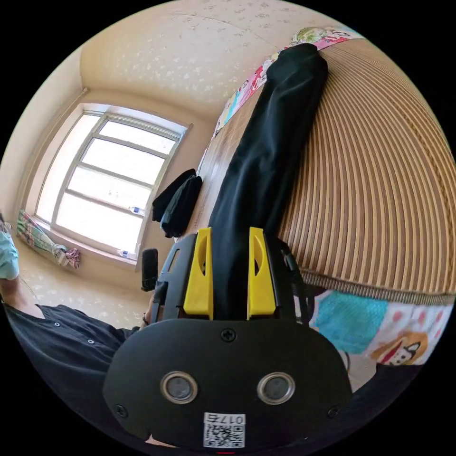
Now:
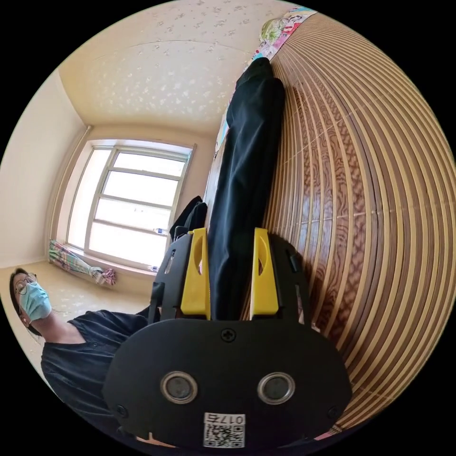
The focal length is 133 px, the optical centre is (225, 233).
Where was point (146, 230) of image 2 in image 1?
[121, 208]
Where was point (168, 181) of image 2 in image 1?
[154, 158]
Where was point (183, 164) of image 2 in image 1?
[173, 142]
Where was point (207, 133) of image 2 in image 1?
[205, 115]
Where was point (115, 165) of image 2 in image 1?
[101, 133]
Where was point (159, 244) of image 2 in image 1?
[134, 226]
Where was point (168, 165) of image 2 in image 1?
[157, 141]
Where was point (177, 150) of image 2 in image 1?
[170, 127]
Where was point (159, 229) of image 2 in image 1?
[136, 208]
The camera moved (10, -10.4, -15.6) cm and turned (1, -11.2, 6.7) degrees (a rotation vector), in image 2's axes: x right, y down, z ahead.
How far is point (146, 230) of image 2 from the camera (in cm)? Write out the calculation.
Match in image 1: (121, 208)
Lens distortion: too large to triangulate
Depth by eye: about 167.9 cm
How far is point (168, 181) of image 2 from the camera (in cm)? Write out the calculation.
Match in image 1: (154, 158)
Lens distortion: too large to triangulate
Depth by eye: about 180.5 cm
